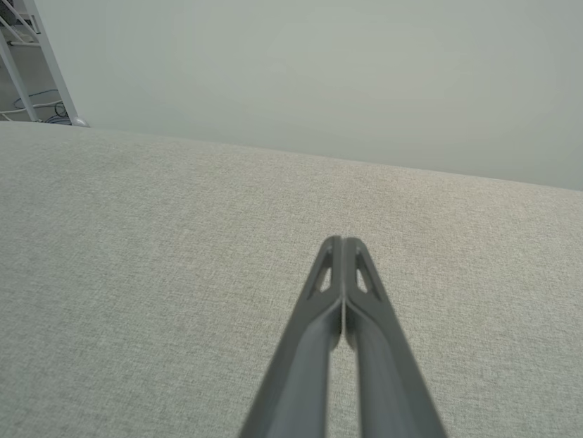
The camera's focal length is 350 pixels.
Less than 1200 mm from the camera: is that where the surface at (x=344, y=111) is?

yep

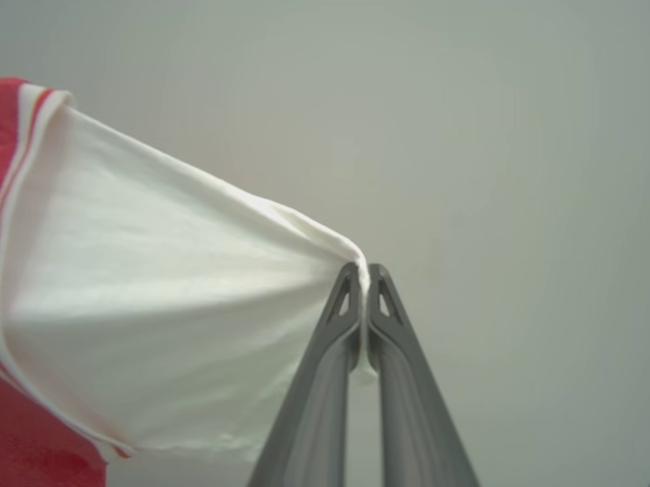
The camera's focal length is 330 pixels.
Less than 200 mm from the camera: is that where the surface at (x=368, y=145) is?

nope

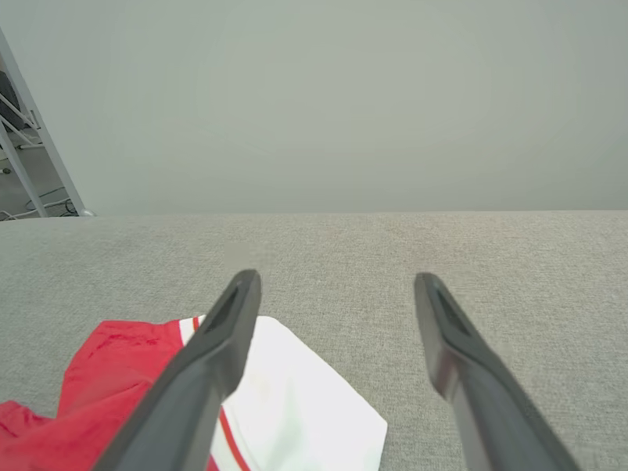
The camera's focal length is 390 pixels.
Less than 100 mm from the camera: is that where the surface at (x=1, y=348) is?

nope

